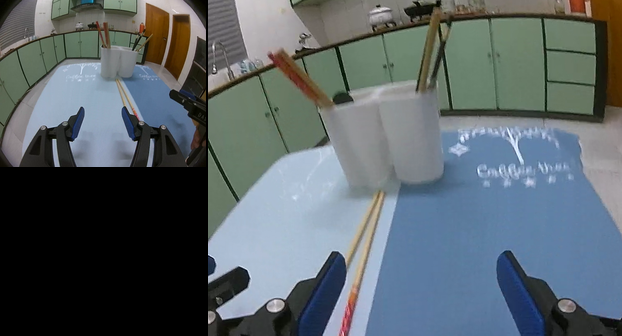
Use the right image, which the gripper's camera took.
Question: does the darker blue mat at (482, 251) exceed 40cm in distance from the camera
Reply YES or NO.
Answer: NO

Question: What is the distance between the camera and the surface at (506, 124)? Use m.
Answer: Close to 1.697m.

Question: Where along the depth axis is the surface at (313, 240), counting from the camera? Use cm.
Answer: Approximately 27.7cm.

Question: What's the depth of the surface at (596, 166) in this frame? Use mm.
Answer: Maybe 1108mm.

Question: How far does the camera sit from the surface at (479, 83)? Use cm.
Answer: Looks like 176.7cm.

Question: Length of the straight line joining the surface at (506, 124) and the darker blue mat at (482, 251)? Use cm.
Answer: They're about 163.0cm apart.

